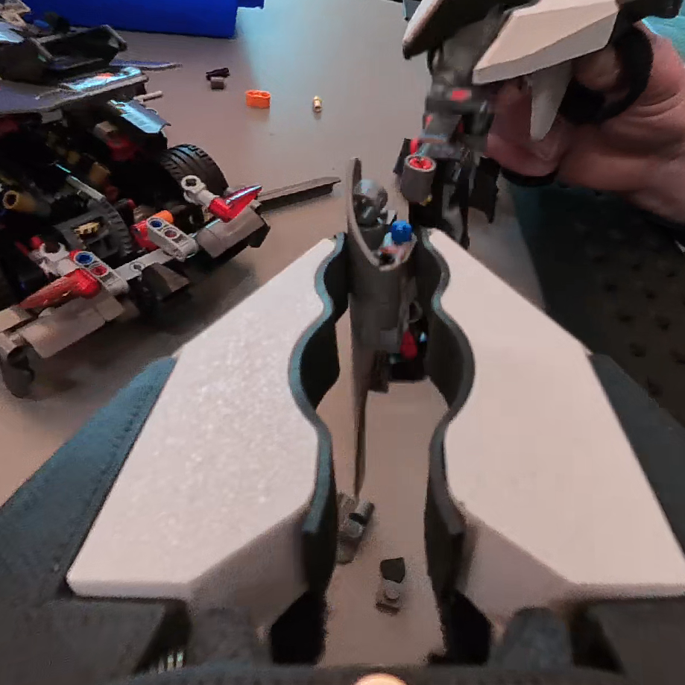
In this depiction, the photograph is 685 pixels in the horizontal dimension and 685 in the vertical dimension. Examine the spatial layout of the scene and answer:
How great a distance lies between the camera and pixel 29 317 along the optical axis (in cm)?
21.5

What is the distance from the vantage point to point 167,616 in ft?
0.212

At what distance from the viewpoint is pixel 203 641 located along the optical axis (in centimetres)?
6.1

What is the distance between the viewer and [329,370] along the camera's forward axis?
0.359ft

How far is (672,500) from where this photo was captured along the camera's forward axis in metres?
0.070

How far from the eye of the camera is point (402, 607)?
0.208m

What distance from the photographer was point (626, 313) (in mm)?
291

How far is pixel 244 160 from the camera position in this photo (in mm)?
349
